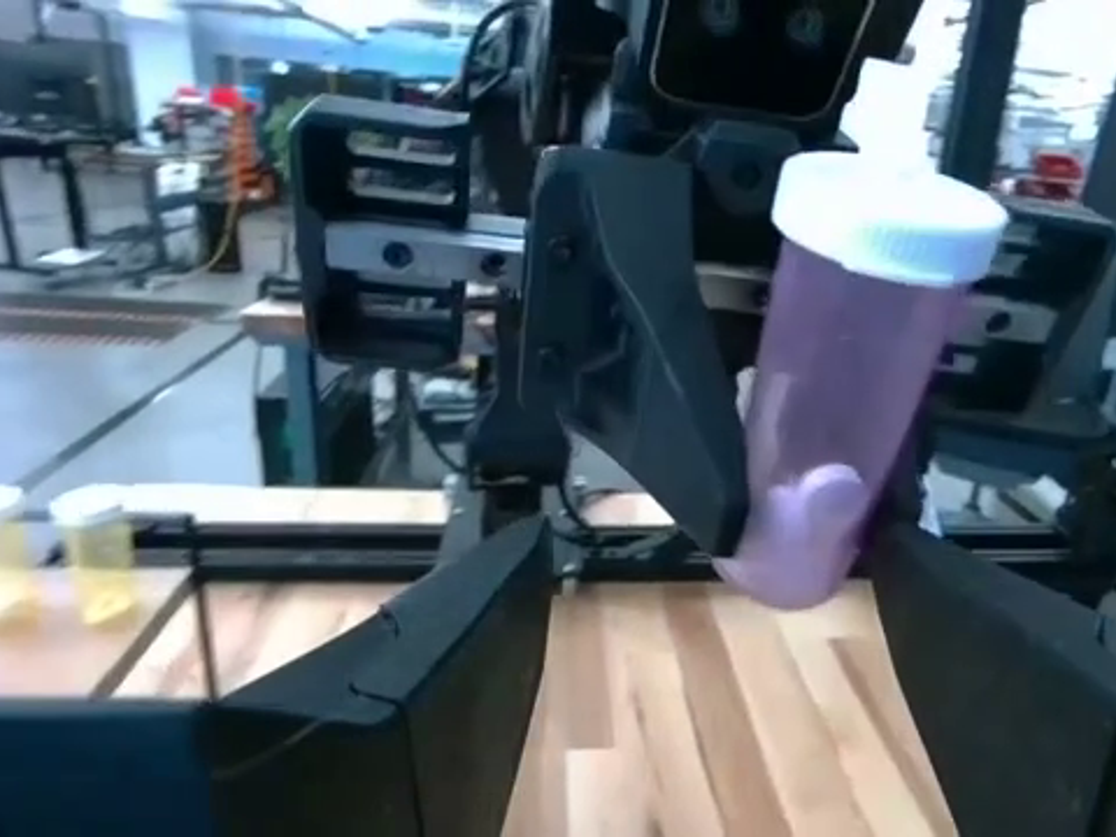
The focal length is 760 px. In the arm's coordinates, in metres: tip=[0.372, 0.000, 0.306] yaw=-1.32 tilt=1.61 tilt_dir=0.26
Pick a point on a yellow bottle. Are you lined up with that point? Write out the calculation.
Yellow bottle: at (89, 514)
Where the gripper would land if it went straight down: (730, 556)
Gap right in the picture ~ -0.262 m
Gap up in the picture ~ 0.206 m
Picture right, in the arm's axes = (cos(yaw), sin(yaw)) = (cos(-1.32), sin(-1.32)) = (0.248, -0.969)
Picture up, in the arm's axes = (-sin(yaw), cos(yaw)) = (0.969, 0.248)
Move = gap right * picture right + gap up * picture up = -0.262 * (0.248, -0.969) + 0.206 * (0.969, 0.248) = (0.135, 0.305) m
Goal = tip + move = (0.372, 0.000) + (0.135, 0.305) = (0.507, 0.305) m
Distance to move = sqrt(0.135**2 + 0.305**2) = 0.334 m
Lined up (within 0.02 m)? 0.334 >= 0.02, so no
